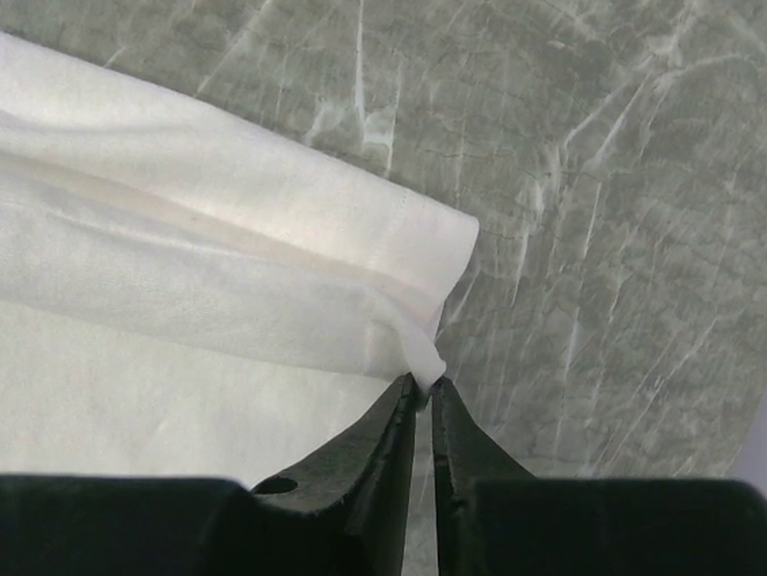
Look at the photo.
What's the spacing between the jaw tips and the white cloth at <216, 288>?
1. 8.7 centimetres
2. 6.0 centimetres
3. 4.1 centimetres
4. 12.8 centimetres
2
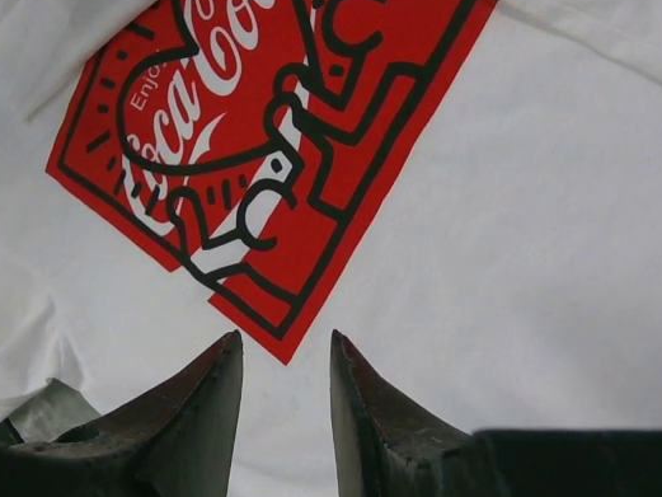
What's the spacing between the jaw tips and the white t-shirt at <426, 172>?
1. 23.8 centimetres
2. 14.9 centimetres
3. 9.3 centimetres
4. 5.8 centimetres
2
